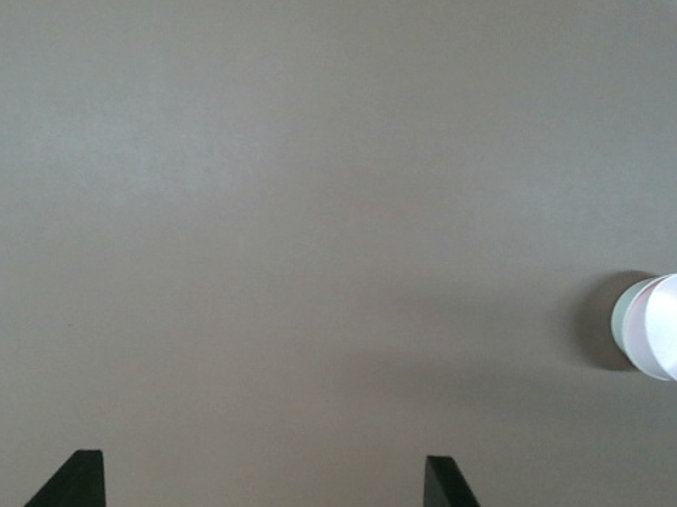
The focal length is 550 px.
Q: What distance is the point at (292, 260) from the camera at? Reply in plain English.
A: The depth of the point at (292, 260) is 24.6 inches.
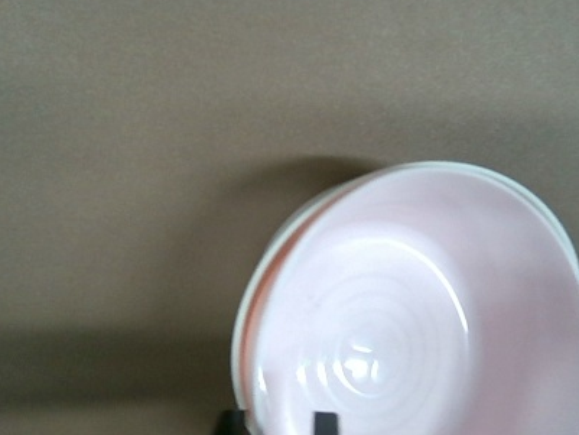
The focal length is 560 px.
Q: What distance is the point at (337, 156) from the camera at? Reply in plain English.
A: The depth of the point at (337, 156) is 7.9 inches.
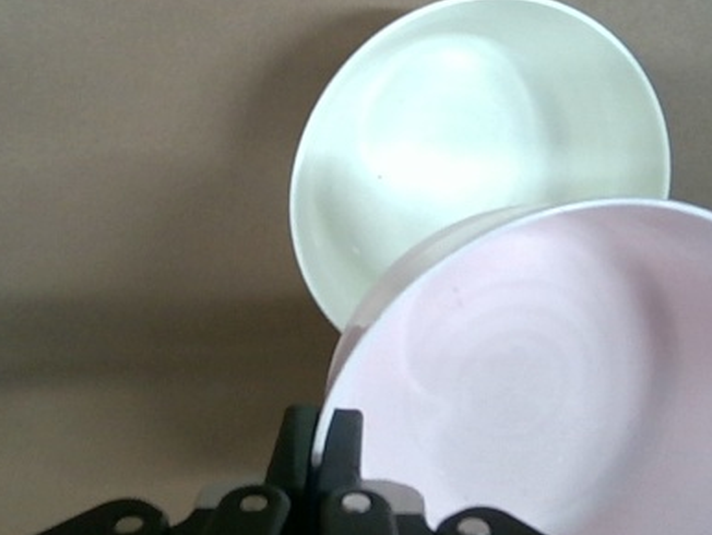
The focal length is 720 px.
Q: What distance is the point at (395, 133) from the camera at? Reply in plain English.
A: The depth of the point at (395, 133) is 9.3 inches.
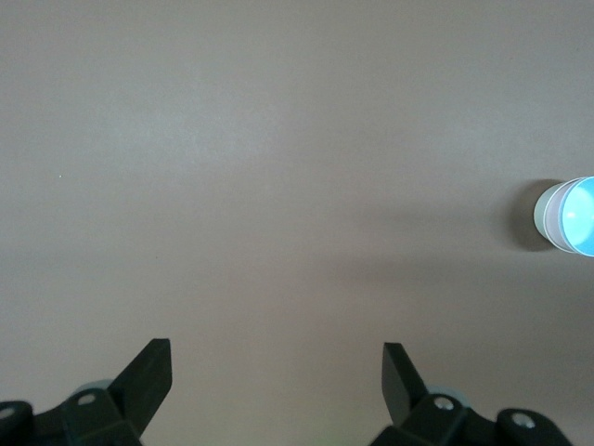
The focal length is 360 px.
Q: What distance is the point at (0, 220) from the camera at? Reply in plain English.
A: The depth of the point at (0, 220) is 24.0 inches.
